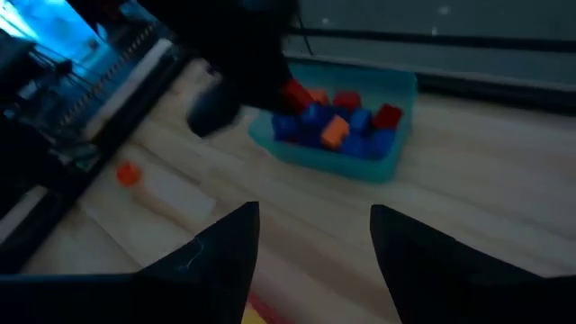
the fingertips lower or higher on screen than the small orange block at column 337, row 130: Lower.
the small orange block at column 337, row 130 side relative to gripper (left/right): Right.
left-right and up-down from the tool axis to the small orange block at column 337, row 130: Right 4.4 cm / down 3.0 cm.
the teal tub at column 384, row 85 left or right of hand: Right.
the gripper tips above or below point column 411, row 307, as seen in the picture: Above.
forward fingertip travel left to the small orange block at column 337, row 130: 24.5 cm.
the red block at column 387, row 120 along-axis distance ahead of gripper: 25.9 cm.
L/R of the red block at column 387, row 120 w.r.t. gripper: Right.
